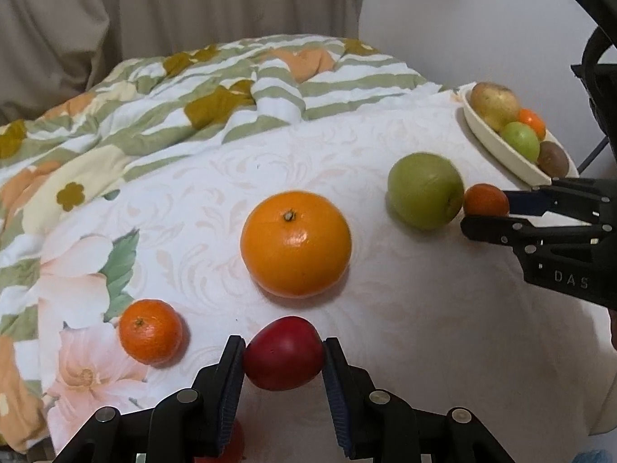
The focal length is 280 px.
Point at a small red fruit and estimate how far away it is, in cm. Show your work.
Pixel: (284, 355)
Endpoints: (249, 379), (318, 333)
Size in pixels = √((318 − 249)² + (379 − 333)²) = 83 px
Real size ≈ 3.4 cm
Depth = focal length × real size / size in pixels = 280 × 3.4 / 83 = 11.5 cm
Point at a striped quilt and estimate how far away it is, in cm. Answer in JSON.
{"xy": [159, 112], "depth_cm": 54.0}
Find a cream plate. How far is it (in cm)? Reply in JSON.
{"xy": [493, 142], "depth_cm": 20.9}
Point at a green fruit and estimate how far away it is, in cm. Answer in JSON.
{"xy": [425, 185], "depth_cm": 14.8}
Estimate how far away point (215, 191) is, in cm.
20.1
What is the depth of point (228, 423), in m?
0.08
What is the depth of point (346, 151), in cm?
22.1
